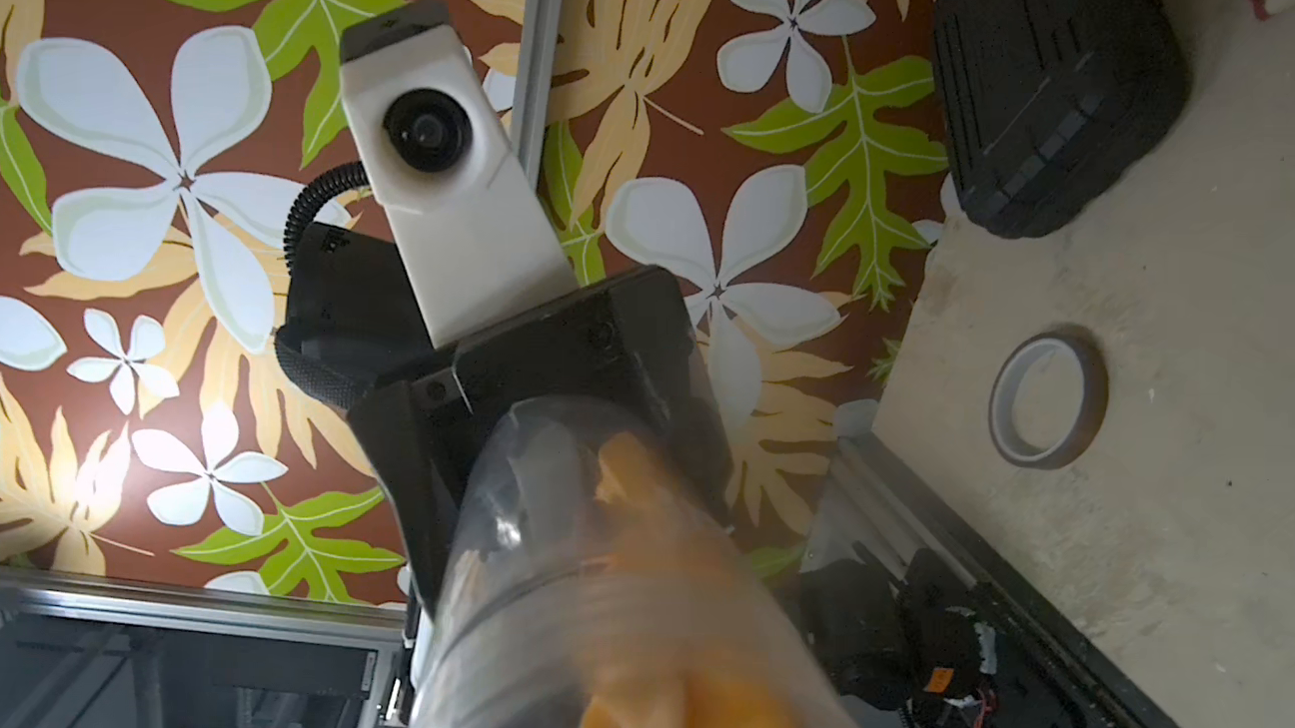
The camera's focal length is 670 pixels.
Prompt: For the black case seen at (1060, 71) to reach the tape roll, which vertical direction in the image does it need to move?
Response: down

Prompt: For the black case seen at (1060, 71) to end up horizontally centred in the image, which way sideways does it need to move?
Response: left

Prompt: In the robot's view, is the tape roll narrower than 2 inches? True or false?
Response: false

